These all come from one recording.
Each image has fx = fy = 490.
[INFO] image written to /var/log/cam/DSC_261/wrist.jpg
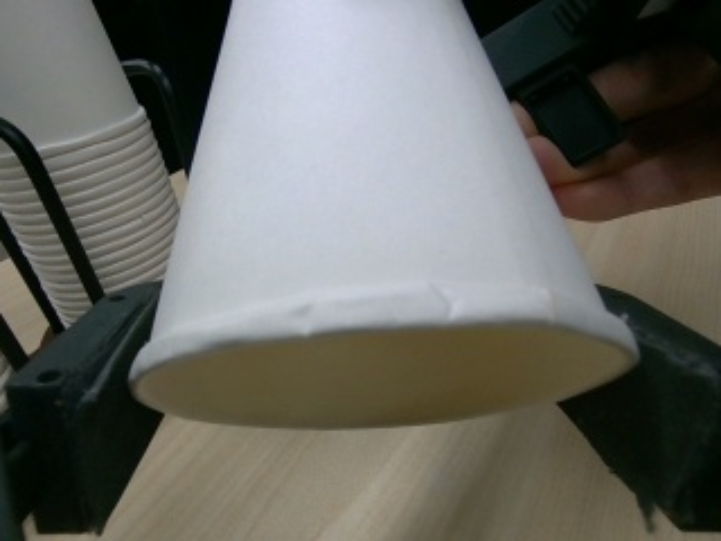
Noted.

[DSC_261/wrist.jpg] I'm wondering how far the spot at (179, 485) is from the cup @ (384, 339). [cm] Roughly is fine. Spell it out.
sixteen centimetres
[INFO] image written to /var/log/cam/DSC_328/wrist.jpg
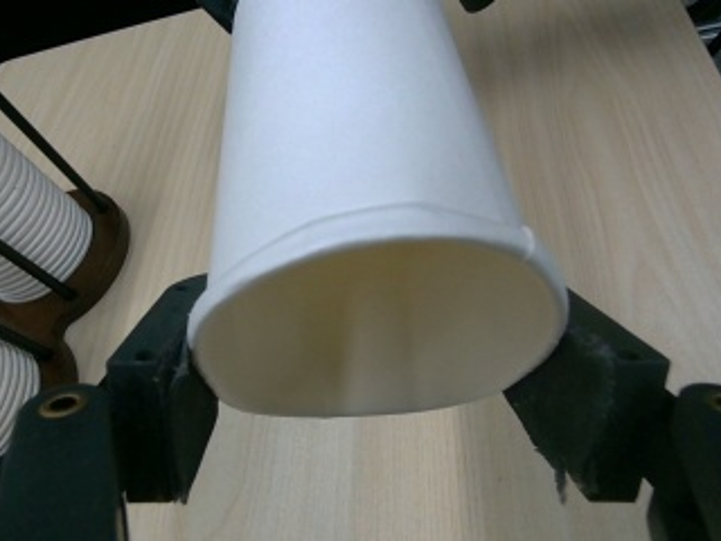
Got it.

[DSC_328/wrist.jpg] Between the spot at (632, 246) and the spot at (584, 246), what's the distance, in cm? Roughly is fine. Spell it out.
two centimetres
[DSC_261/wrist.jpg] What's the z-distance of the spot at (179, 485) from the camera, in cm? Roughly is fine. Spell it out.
seventeen centimetres
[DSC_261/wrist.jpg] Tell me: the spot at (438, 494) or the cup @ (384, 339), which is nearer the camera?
the cup @ (384, 339)
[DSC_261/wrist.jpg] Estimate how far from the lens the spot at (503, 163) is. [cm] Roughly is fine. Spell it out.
seven centimetres
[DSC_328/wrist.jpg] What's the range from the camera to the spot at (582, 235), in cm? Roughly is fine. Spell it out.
twenty-four centimetres
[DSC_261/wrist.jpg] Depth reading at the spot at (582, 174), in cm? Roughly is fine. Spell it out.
fourteen centimetres
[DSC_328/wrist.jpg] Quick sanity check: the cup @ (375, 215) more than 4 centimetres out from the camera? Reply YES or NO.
YES
